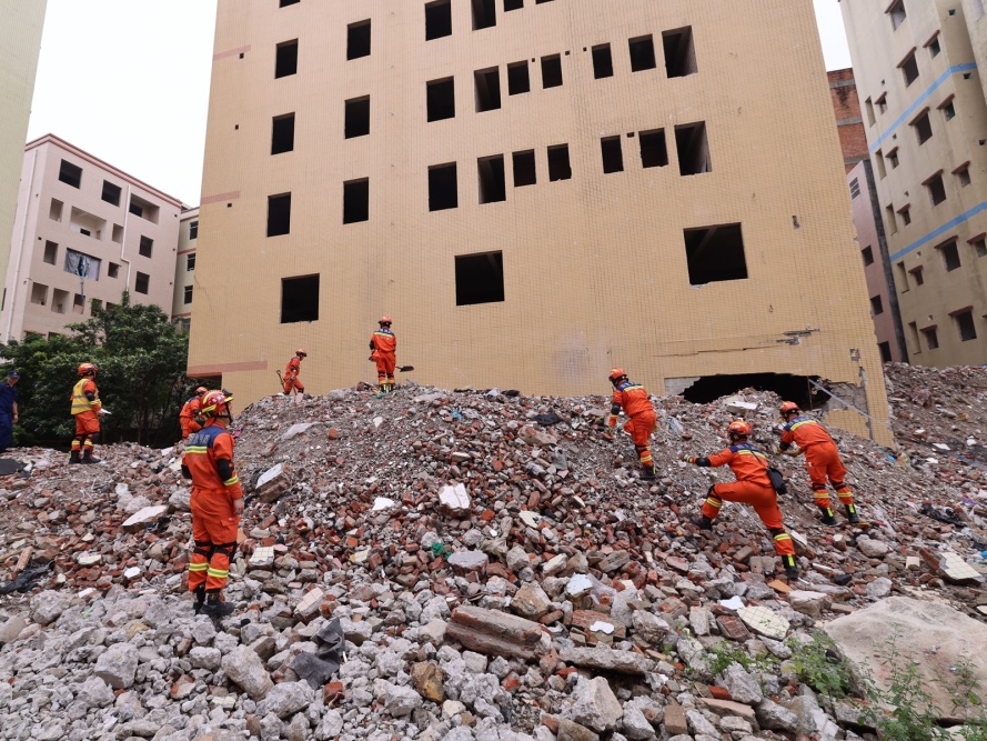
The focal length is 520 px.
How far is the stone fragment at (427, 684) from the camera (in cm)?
338.9
